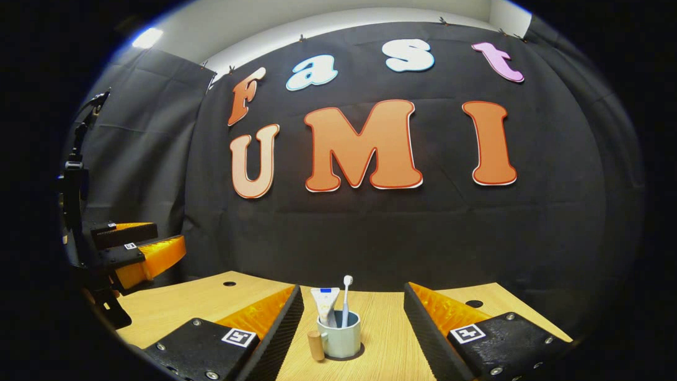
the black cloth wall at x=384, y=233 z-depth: 546 millimeters.
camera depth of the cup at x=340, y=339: 230 millimeters.
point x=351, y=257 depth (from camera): 581 millimeters.
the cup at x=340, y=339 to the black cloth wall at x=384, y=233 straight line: 366 millimeters.
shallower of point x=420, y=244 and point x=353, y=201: Point x=420, y=244.
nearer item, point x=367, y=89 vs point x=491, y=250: Point x=491, y=250.
